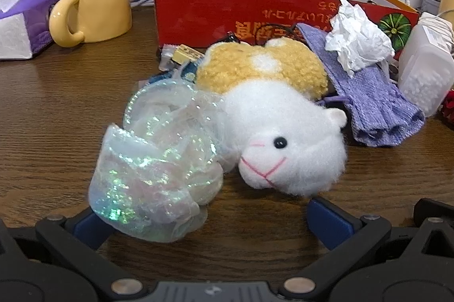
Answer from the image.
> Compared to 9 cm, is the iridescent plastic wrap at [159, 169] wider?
nope
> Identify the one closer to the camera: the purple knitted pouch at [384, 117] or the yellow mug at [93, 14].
I'd say the purple knitted pouch.
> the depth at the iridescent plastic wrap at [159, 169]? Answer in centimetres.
11.3 cm.
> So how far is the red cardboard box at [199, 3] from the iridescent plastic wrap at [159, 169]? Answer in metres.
Around 0.235 m, point to point.
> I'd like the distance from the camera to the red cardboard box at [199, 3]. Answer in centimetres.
It's 29.5 cm away.
